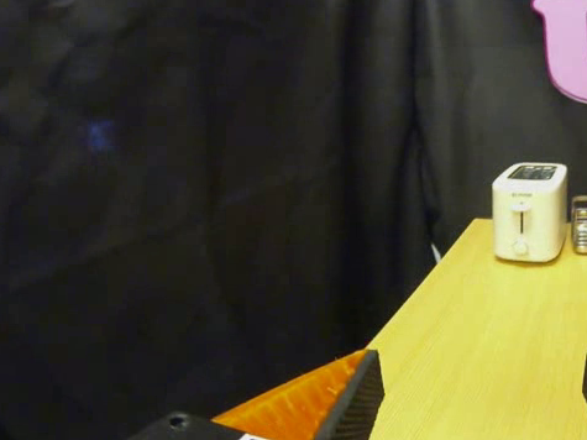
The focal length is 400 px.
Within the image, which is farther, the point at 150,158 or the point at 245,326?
the point at 245,326

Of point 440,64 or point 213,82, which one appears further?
point 440,64

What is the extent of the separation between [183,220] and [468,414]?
0.43 meters

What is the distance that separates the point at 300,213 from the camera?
67.1cm

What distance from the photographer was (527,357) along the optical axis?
0.37m

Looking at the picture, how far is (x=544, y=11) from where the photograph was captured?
0.59 metres

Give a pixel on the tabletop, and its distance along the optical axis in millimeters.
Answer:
(496, 349), 405 millimeters

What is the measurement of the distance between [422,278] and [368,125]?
42.8 cm

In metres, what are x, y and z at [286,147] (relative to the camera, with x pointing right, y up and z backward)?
(-0.016, 0.128, -0.634)

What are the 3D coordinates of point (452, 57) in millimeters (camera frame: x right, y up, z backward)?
(322, 407, -745)

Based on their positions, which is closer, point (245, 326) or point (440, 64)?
point (245, 326)

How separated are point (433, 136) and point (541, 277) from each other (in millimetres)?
454

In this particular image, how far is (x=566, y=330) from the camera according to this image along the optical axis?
0.39 meters

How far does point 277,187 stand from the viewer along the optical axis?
2.081ft

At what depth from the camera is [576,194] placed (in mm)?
668

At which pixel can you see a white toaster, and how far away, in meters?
(530,211), 0.531 meters

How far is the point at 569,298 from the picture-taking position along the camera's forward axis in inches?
17.71

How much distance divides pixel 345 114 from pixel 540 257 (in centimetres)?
46.3

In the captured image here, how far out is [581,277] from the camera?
0.48 meters
